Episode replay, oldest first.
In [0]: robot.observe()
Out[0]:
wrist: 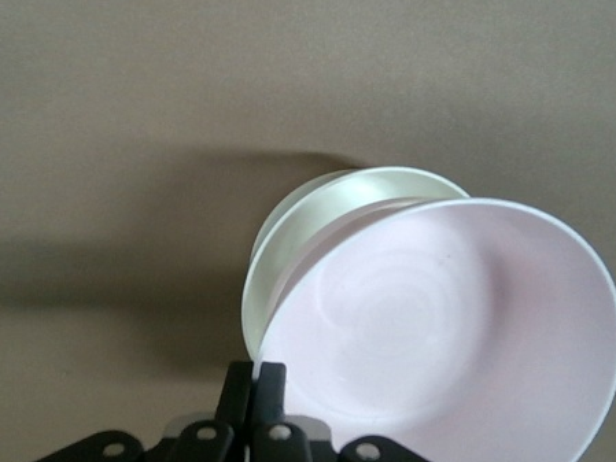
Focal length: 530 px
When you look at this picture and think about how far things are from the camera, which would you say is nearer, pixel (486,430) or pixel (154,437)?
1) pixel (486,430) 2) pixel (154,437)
1) pixel (486,430)
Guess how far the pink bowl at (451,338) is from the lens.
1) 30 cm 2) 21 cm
2) 21 cm
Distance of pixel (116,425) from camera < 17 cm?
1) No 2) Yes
1) No
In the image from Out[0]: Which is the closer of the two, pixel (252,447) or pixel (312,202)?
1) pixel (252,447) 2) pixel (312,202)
1) pixel (252,447)
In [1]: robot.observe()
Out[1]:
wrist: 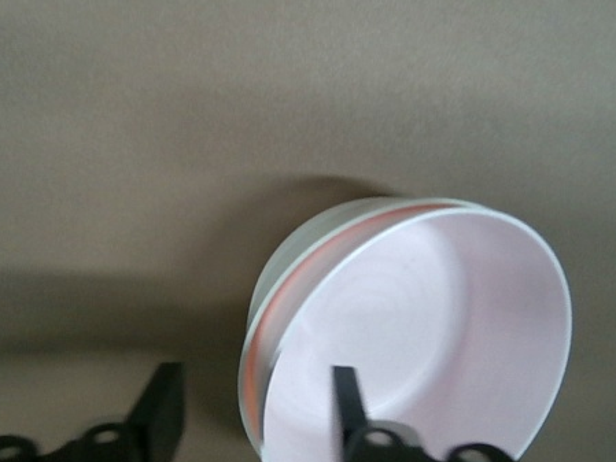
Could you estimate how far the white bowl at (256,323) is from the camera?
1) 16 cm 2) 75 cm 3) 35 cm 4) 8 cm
1) 16 cm
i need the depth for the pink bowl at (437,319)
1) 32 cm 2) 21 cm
2) 21 cm
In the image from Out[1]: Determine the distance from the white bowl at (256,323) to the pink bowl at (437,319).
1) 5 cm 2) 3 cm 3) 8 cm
3) 8 cm
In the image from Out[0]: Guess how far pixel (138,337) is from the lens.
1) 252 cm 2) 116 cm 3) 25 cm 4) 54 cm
3) 25 cm
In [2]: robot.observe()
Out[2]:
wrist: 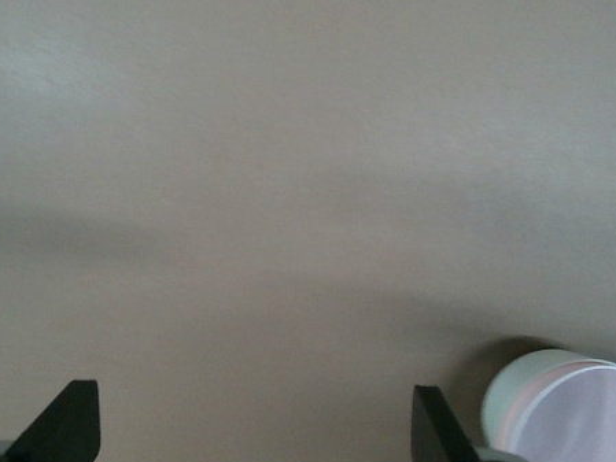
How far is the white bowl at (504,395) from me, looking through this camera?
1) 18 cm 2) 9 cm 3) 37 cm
3) 37 cm
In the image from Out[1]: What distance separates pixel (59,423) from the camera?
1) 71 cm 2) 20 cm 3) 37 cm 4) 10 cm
2) 20 cm
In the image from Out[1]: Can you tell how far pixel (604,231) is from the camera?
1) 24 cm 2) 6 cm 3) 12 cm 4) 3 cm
1) 24 cm
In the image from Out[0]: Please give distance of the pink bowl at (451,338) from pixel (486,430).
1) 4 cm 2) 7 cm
1) 4 cm
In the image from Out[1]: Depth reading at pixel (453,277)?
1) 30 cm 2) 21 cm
2) 21 cm
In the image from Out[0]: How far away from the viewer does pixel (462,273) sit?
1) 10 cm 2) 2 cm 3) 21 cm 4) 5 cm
3) 21 cm
